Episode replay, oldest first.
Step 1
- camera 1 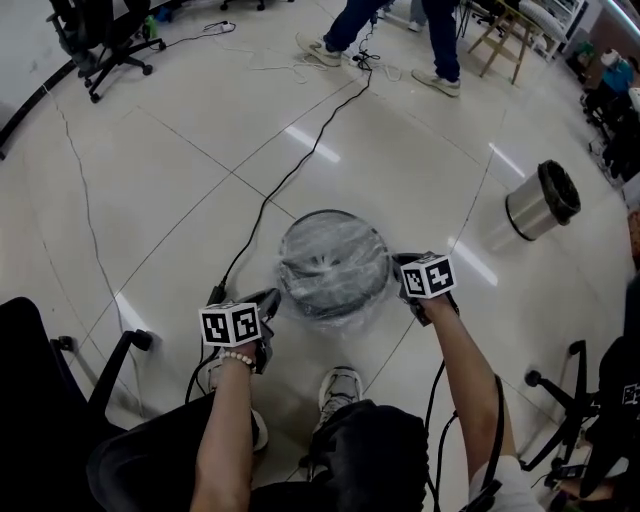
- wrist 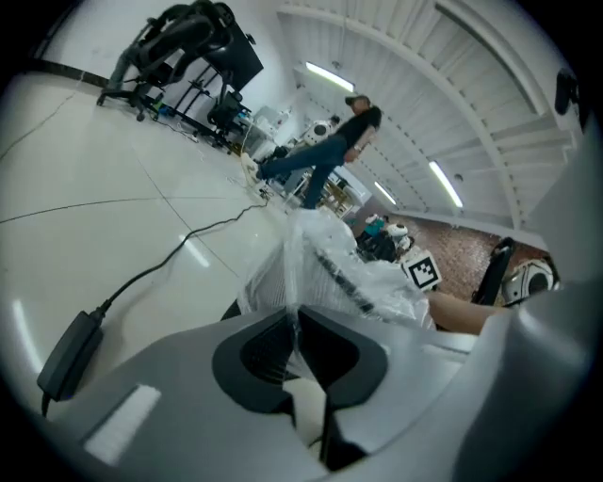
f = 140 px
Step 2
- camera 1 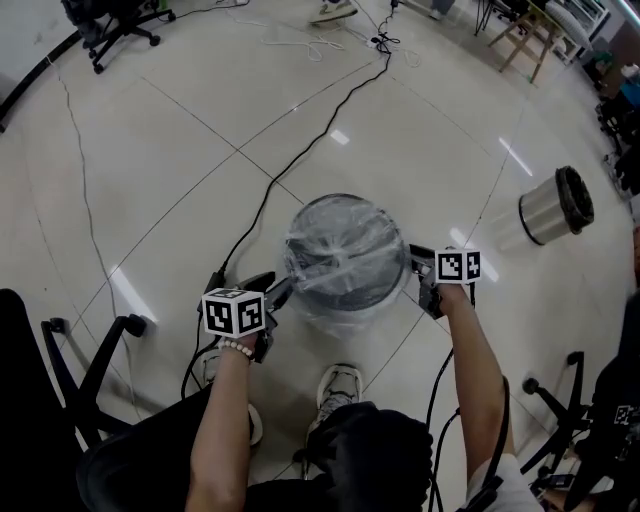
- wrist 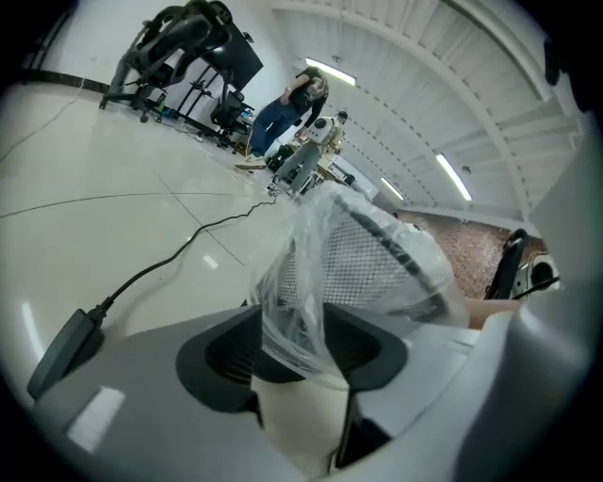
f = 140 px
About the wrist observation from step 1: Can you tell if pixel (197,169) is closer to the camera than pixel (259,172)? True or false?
True
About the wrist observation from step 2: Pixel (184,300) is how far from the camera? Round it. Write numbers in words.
Eight inches
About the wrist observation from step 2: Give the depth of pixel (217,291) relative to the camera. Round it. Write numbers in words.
Ten inches
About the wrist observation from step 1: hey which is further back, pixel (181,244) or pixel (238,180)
Pixel (238,180)
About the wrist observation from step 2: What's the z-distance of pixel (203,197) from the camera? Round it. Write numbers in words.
Nineteen inches
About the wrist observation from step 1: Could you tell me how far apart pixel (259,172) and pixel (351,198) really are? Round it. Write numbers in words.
Fifty-eight inches
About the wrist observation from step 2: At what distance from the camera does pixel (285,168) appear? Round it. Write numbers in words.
Eighty-three inches
